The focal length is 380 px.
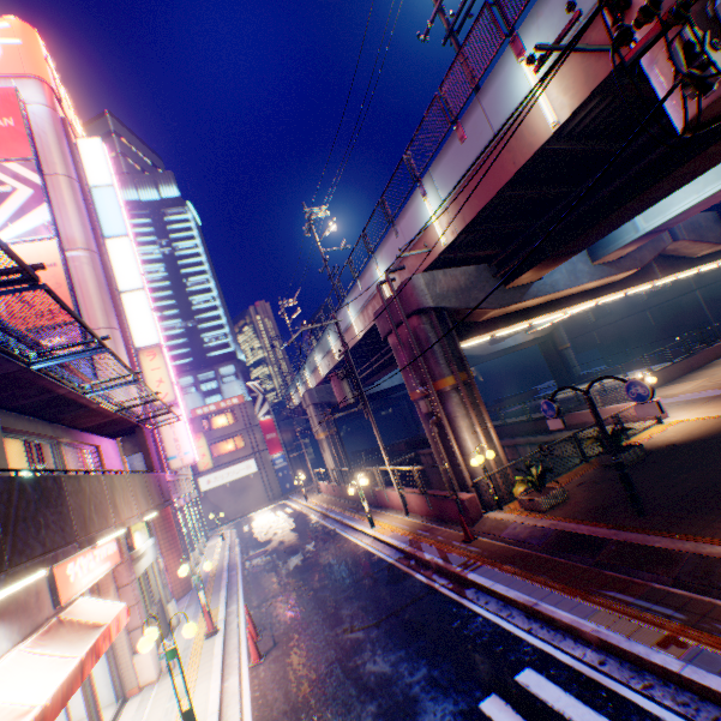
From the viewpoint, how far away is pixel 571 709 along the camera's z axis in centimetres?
531

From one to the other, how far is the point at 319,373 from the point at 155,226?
2474 inches

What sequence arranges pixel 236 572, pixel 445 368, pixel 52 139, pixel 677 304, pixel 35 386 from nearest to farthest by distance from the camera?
pixel 35 386 → pixel 445 368 → pixel 236 572 → pixel 52 139 → pixel 677 304

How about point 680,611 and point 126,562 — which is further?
point 126,562

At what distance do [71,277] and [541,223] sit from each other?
858 inches

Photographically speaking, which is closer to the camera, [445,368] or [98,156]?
[445,368]

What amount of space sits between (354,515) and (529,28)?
67.4ft

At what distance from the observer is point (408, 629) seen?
28.4ft

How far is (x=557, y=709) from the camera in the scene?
17.7ft

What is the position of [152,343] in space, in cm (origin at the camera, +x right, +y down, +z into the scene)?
(-1162, -92, 2135)

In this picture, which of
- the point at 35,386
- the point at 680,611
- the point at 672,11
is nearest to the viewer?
the point at 672,11

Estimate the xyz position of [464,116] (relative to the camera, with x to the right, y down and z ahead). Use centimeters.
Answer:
(303, -705, 1136)

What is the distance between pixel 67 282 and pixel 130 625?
1586cm

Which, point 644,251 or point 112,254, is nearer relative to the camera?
point 644,251

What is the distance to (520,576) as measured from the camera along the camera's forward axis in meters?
8.80

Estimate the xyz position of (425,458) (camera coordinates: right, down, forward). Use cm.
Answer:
(640, 977, 3783)

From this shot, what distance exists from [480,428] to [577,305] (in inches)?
383

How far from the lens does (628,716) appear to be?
4.94m

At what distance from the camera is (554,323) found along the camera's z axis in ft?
153

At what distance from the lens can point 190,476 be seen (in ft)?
98.5

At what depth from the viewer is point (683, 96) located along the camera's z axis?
3.25 meters

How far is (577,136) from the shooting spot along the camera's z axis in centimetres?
1029

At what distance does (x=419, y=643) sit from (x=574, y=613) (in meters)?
3.17
